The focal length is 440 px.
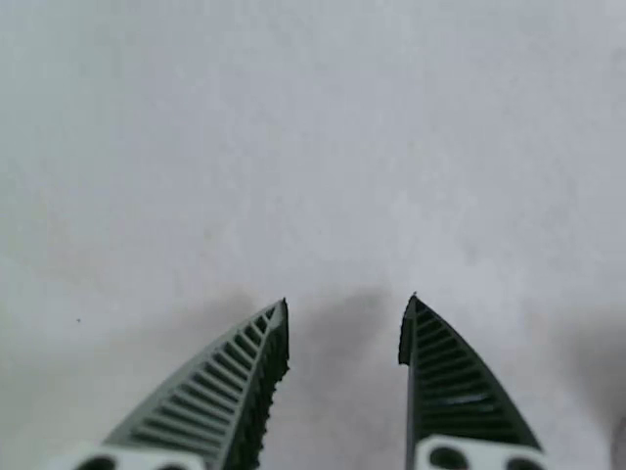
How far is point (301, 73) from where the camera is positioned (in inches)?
5.39

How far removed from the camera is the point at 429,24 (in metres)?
0.139

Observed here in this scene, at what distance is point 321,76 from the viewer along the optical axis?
0.137 m

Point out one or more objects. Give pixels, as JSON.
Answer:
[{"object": "white tabletop", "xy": [313, 147]}]

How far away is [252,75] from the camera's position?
0.136 meters

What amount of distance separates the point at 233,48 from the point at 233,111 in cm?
1.9

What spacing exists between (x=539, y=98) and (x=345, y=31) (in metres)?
0.065

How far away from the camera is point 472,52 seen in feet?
0.459

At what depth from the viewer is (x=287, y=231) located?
0.450 feet

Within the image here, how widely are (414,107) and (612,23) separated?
71 millimetres

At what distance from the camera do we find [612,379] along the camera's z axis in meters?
0.142

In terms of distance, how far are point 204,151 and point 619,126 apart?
0.432 ft

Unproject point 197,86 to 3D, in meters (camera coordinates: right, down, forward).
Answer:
(-0.035, -0.045, 0.134)

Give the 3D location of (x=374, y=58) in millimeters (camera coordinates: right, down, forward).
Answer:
(19, -56, 138)

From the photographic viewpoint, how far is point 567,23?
0.141 meters
